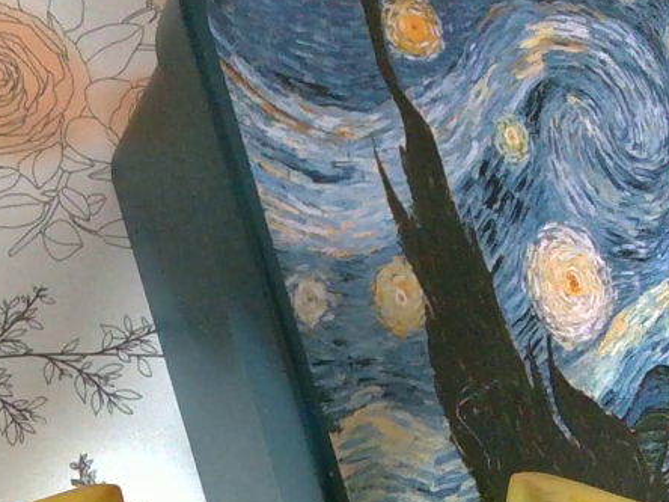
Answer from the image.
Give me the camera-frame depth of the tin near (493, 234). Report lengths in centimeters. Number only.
10.2
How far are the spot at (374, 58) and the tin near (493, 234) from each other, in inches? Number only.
1.4
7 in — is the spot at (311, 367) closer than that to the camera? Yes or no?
Yes
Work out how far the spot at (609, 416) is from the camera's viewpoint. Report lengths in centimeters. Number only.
10.7
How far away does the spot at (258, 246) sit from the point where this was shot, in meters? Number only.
0.081
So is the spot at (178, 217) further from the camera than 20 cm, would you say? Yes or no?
No
